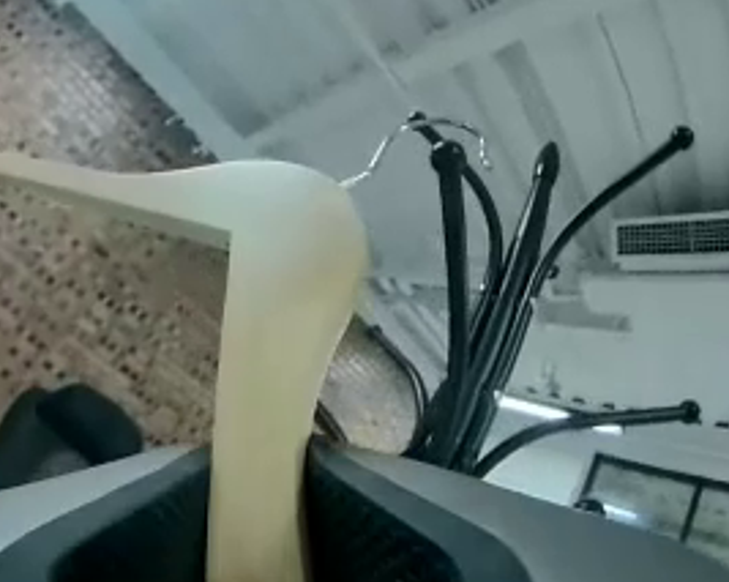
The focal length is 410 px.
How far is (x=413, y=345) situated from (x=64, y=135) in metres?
4.960

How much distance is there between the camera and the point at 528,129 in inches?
108.37

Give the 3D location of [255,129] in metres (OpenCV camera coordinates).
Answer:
(-1.123, -1.715, 4.103)

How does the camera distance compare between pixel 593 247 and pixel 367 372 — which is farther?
pixel 367 372

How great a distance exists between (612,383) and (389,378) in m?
2.800

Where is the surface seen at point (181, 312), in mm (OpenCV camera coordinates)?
(-1659, 241, 3607)

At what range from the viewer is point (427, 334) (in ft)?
18.005

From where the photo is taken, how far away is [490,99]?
105.50 inches

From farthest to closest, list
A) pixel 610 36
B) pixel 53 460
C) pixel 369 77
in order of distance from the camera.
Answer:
pixel 369 77, pixel 610 36, pixel 53 460

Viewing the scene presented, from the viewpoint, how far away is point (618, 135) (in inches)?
96.94

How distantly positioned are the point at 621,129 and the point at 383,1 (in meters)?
1.715

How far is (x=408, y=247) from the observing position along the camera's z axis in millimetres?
4667

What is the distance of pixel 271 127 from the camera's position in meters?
3.590

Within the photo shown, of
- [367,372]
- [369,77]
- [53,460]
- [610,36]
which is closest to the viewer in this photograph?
[53,460]

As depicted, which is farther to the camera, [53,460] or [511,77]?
[511,77]

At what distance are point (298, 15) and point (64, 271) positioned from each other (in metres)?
2.831

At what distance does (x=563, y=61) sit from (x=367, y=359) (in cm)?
412.2

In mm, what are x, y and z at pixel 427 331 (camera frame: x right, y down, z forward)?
(793, 518, 5440)

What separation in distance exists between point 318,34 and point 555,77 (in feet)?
5.608

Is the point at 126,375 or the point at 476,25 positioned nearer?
the point at 476,25

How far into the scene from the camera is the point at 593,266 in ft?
10.279

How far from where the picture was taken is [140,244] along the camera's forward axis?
3.294 m

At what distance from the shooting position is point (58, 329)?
9.310ft
